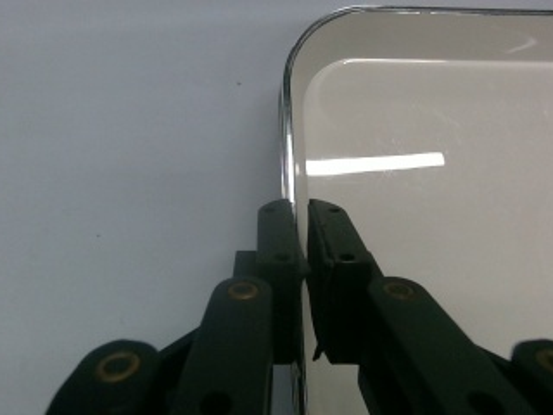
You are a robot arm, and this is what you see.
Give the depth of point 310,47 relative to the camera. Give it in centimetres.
About 11.1 cm.
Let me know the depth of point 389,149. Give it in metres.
I'd estimate 0.146 m.
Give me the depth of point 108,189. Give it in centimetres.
I'd estimate 13.4 cm.
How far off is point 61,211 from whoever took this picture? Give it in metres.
About 0.131 m.
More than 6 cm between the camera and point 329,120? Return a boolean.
True
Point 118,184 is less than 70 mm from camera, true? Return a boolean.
False
